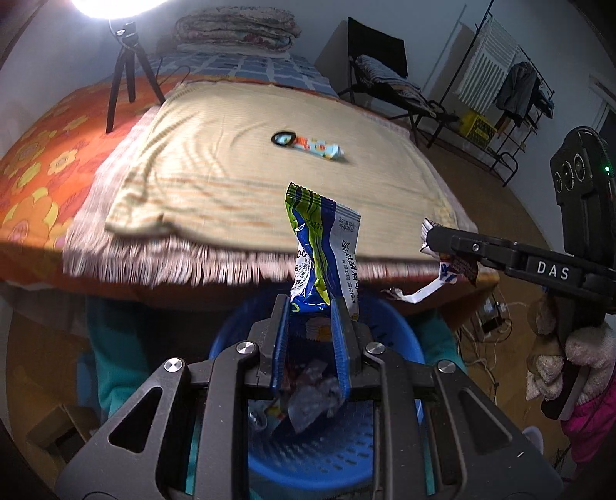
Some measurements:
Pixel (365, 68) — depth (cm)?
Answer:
I'd say 109.5 cm.
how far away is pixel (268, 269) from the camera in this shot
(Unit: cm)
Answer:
20.7 cm from the camera.
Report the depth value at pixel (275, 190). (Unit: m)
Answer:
0.267 m.
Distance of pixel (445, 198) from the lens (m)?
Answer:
I'd say 0.423 m.
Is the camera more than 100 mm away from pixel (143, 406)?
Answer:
no
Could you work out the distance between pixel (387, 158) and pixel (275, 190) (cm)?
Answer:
Estimated: 27.6 cm.
